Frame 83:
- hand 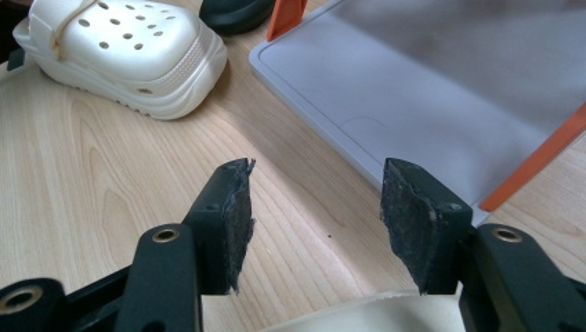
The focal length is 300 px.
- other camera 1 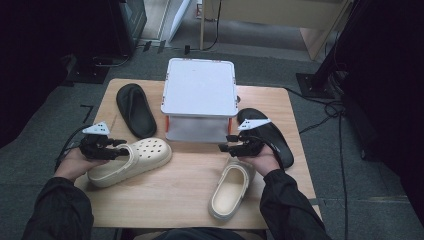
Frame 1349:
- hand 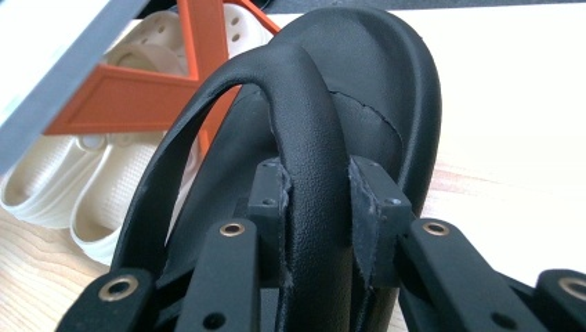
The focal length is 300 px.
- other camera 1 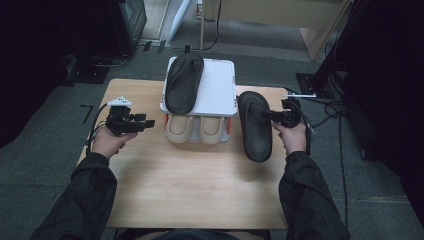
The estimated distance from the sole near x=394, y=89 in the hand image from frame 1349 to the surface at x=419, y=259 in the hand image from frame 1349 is 10.7 cm.
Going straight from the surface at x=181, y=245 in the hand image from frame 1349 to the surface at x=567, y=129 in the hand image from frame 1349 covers 26.6 cm.
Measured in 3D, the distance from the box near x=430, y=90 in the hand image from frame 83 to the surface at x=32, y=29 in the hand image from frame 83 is 34.4 cm.
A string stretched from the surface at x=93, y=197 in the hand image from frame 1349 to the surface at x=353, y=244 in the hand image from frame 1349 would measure 23.8 cm.
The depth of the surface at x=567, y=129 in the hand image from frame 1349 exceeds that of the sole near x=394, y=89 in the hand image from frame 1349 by 5.6 cm.
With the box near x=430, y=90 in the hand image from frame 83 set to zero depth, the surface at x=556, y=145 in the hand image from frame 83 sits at -8.4 cm.
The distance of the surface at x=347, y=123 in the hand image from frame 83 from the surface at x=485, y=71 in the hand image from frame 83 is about 11.3 cm.
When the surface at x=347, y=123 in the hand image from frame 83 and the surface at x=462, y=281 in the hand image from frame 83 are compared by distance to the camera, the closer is the surface at x=462, y=281 in the hand image from frame 83.
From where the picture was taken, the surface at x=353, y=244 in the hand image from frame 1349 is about 9.0 cm away.
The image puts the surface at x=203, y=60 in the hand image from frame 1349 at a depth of 18.5 cm.
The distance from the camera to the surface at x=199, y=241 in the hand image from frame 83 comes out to 7.1 cm.
